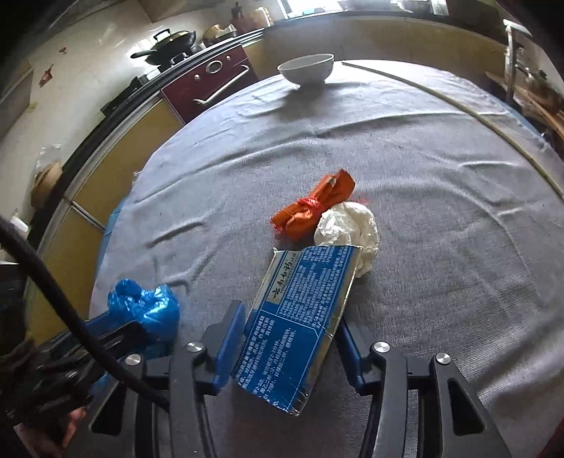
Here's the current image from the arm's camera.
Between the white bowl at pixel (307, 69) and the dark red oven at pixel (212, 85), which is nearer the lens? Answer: The white bowl
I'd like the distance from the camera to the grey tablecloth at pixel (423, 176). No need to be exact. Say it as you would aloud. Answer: Seven inches
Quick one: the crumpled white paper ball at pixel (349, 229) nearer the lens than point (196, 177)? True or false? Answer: True
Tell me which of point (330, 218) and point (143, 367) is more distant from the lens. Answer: Point (330, 218)
